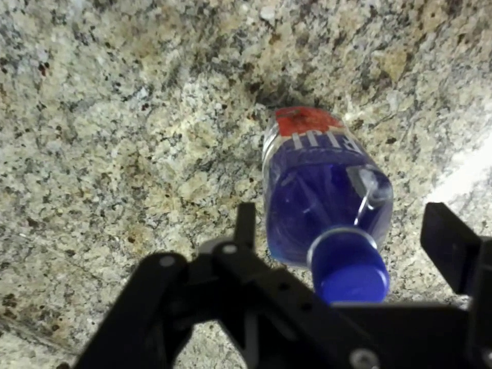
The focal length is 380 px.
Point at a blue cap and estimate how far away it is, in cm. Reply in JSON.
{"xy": [347, 267], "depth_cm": 14.7}
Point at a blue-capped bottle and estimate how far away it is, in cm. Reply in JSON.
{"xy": [325, 182], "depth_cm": 17.6}
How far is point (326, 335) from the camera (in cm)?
7.4
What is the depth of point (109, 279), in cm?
35.9
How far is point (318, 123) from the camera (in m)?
0.241
